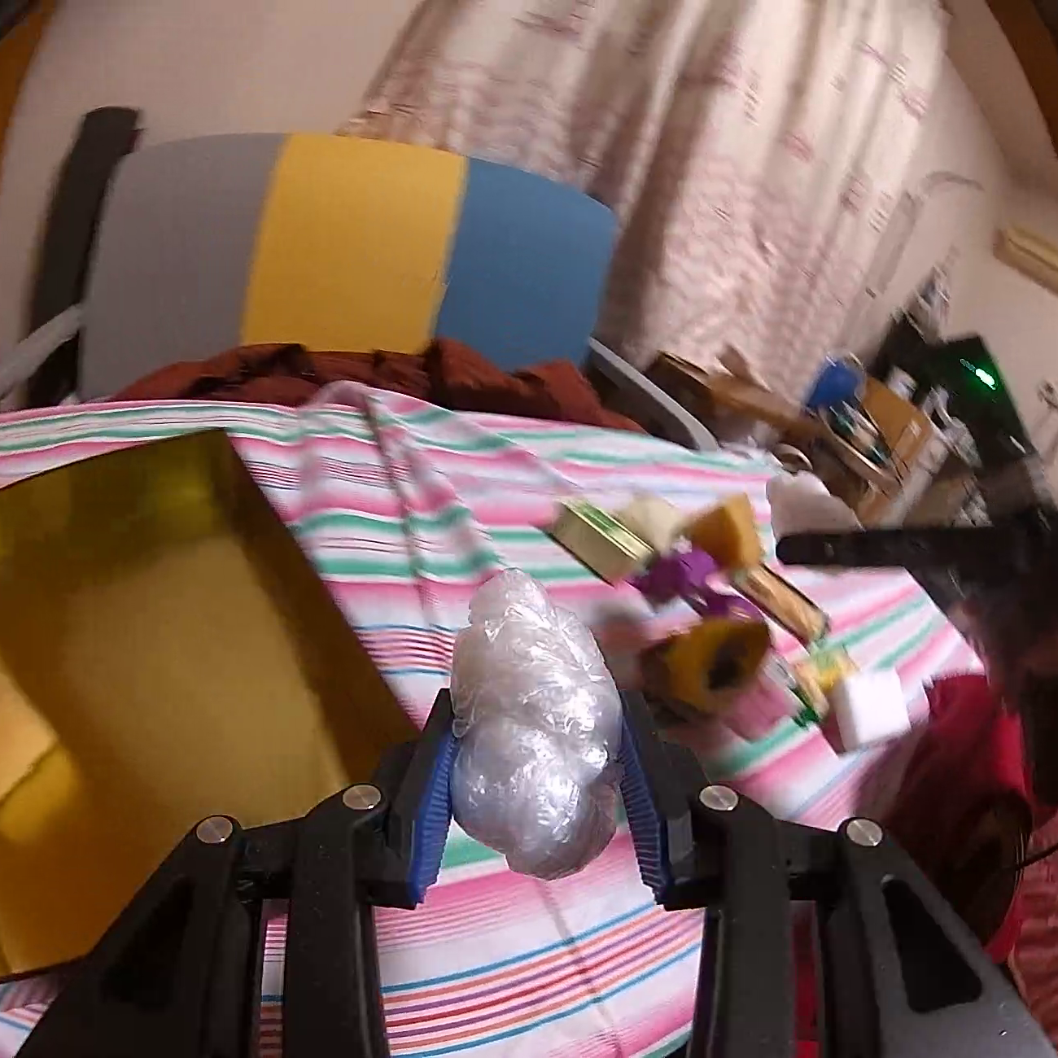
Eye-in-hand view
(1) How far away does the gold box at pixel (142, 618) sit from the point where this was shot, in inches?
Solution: Somewhere near 8 inches.
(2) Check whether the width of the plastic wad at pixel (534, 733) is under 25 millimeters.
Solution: no
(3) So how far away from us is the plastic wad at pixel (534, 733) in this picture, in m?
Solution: Depth: 0.10 meters.
